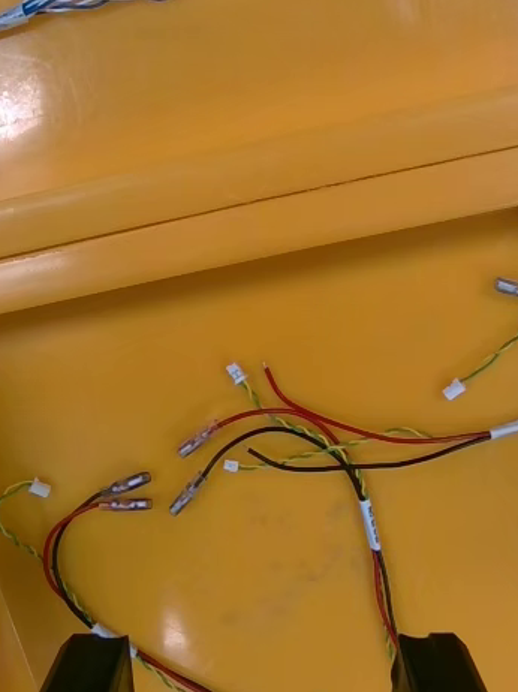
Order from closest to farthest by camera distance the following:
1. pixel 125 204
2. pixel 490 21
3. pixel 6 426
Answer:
pixel 125 204, pixel 490 21, pixel 6 426

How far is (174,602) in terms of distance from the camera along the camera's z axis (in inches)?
10.54

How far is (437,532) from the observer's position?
252 mm

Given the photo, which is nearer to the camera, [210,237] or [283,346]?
[210,237]

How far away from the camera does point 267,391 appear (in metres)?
0.242

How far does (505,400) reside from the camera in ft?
0.777

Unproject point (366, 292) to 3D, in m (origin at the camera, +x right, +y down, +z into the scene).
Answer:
(0.042, -0.021, 0.231)

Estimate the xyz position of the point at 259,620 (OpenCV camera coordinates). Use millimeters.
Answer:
(0, 127, 267)

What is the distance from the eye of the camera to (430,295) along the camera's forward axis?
230 millimetres

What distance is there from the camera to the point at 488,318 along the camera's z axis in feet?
0.754

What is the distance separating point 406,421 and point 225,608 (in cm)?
12.0

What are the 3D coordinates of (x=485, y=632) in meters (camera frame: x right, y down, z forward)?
(0.103, 0.131, 0.262)

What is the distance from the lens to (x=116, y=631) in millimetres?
273

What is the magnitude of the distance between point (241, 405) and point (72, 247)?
102 millimetres

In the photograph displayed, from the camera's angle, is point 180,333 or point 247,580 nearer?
point 180,333

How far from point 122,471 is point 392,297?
5.31 inches

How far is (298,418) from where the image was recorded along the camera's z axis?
243 millimetres

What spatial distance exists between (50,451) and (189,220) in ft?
0.454

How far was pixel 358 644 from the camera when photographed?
267 mm

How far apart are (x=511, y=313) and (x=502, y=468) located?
0.214 feet

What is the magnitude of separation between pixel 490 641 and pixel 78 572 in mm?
191

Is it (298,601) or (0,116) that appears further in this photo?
(298,601)

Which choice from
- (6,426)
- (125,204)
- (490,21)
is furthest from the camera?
(6,426)
